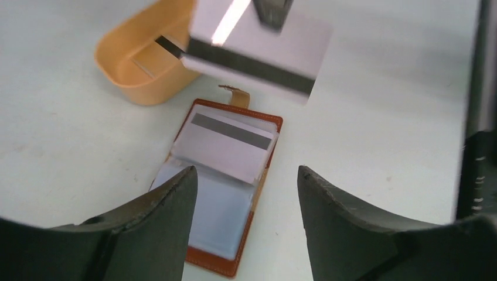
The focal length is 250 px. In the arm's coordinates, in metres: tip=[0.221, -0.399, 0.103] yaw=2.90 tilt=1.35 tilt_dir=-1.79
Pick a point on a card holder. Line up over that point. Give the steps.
Card holder: pixel (228, 195)
Going straight down, the gripper lands at: (257, 204)
Error right in the image ≈ -0.025 m
Error up in the image ≈ 0.007 m
Image right, in the arm's axes = (cos(yaw), sin(yaw)) = (cos(2.90), sin(2.90)) = (-0.971, 0.239)
Image up, in the arm's axes = (-sin(yaw), cos(yaw)) = (-0.239, -0.971)
Move = error right × image right + error up × image up = -0.025 × (-0.971, 0.239) + 0.007 × (-0.239, -0.971) = (0.023, -0.013) m
Goal = tip + move = (0.221, -0.399) + (0.023, -0.013) = (0.244, -0.412) m
Length of the move = √(0.023² + (-0.013)²) = 0.026 m
Lined up before the move (within 0.02 m)? 0.026 ≥ 0.02, so no
